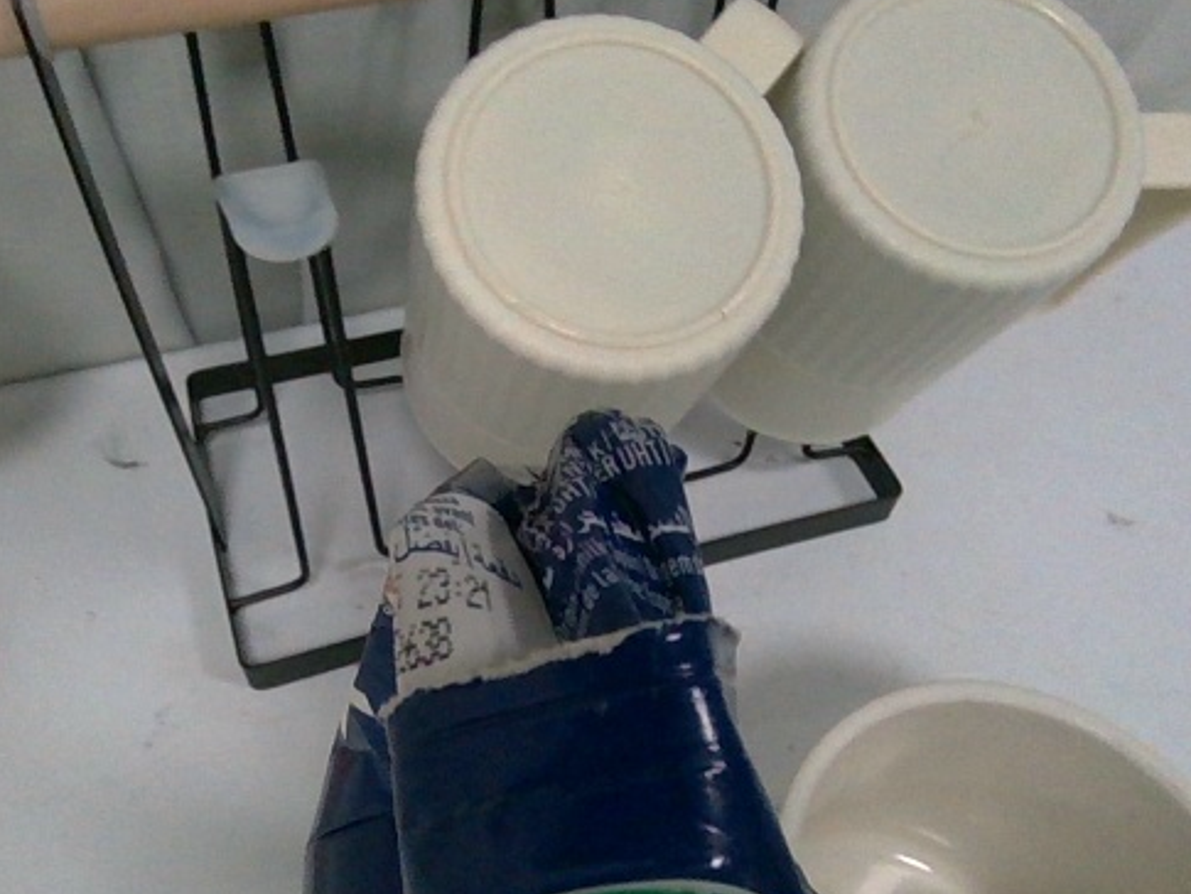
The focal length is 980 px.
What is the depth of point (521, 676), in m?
0.061
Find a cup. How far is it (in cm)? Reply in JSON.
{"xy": [981, 155], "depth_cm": 19.6}
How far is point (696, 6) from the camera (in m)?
0.275
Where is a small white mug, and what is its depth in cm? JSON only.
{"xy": [610, 205], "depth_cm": 18.3}
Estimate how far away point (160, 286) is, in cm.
33.9
